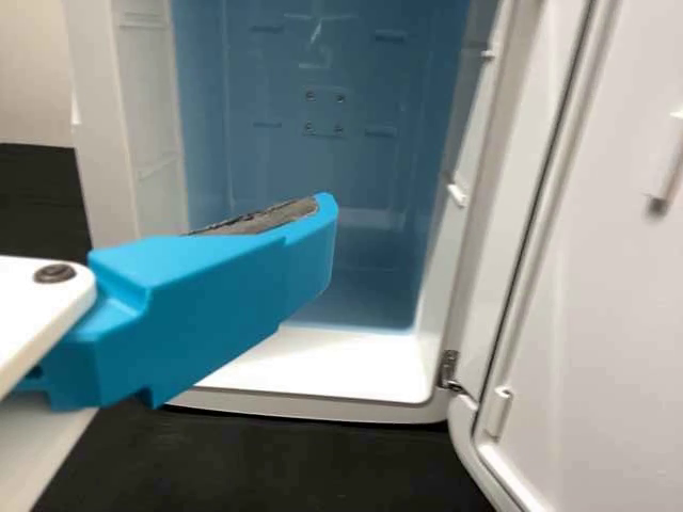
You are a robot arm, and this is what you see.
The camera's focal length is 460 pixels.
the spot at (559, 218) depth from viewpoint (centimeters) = 24.3
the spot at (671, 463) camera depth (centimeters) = 20.2
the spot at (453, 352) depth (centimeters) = 33.5
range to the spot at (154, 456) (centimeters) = 33.8
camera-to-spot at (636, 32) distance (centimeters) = 19.7
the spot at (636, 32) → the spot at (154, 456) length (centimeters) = 37.7
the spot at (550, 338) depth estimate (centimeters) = 25.7
